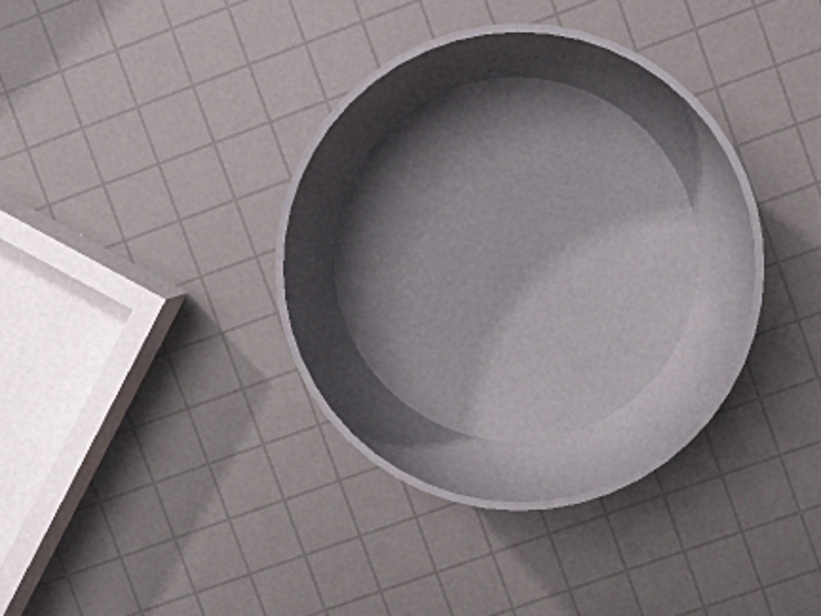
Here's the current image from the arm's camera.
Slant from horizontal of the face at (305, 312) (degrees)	83
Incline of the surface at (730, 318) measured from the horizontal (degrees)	83
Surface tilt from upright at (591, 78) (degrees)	20
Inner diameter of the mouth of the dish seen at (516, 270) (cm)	6
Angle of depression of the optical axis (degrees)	83
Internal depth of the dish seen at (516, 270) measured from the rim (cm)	2
